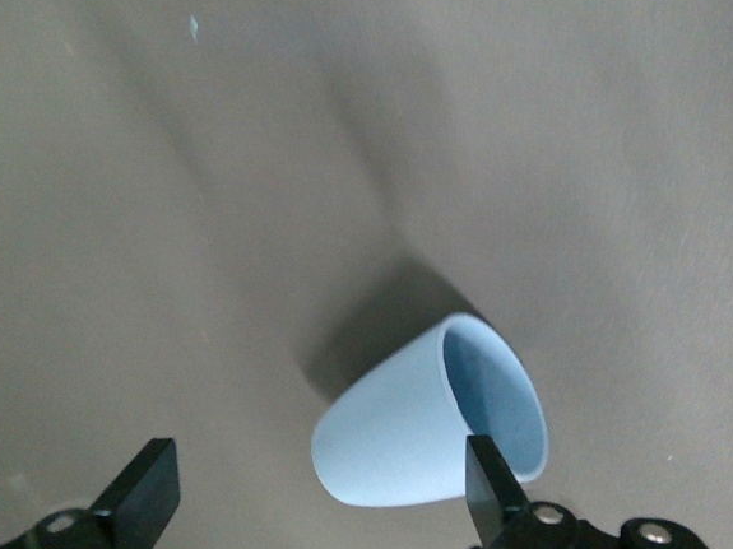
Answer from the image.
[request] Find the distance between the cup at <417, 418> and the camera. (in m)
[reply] 0.207 metres
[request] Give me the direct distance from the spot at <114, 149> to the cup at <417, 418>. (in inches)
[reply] 8.5 inches
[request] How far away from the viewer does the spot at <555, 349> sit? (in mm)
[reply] 248 millimetres
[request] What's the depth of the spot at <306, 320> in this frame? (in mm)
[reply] 281 millimetres
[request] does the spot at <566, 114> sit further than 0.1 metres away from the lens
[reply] yes
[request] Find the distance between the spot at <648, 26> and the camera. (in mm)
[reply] 185 millimetres
